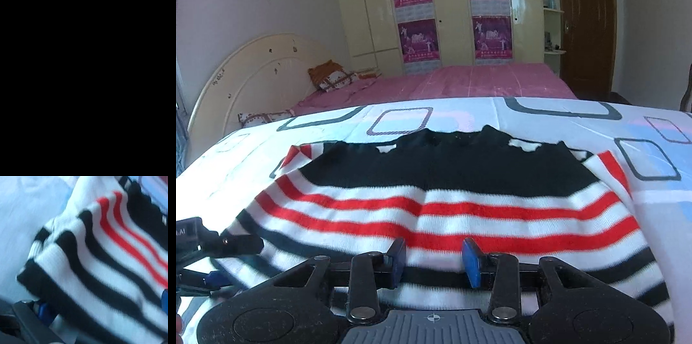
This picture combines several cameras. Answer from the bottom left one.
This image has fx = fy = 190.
Query: In three-dimensional space, how far apart are the spot at pixel (x=130, y=186) and the sweater at (x=119, y=246)? Reply in plain English.
Result: The Euclidean distance from the spot at pixel (x=130, y=186) to the sweater at (x=119, y=246) measures 5.4 inches.
Query: Which is farther away in this picture, the spot at pixel (x=38, y=321) or the sweater at (x=119, y=246)? Reply in plain English.
Result: Of the two, the spot at pixel (x=38, y=321) and the sweater at (x=119, y=246), the farther is the sweater at (x=119, y=246).
Query: The spot at pixel (x=93, y=189) is how far from the spot at pixel (x=6, y=287)? Reply in plain English.
Result: The direct distance between the spot at pixel (x=6, y=287) and the spot at pixel (x=93, y=189) works out to 5.7 inches.
Query: How far is the spot at pixel (x=130, y=186) from me, looking through this camera? Reply in plain English.
Result: The range from the camera to the spot at pixel (x=130, y=186) is 10.9 inches.
Query: In three-dimensional space, how far apart are the spot at pixel (x=38, y=321) and the spot at pixel (x=131, y=263)? Reply in plain English.
Result: In the real scene, the spot at pixel (x=38, y=321) and the spot at pixel (x=131, y=263) are separated by 5.0 inches, point to point.
Query: what's the gap in depth from the spot at pixel (x=6, y=287) to the spot at pixel (x=93, y=189)
Reply in plain English.
Result: With the spot at pixel (x=6, y=287) set to zero depth, the spot at pixel (x=93, y=189) sits at 3.4 inches.
Query: Report the depth value at the spot at pixel (x=29, y=209). Reply in plain English.
Result: Along the camera's viewing axis, the spot at pixel (x=29, y=209) is 6.6 inches out.
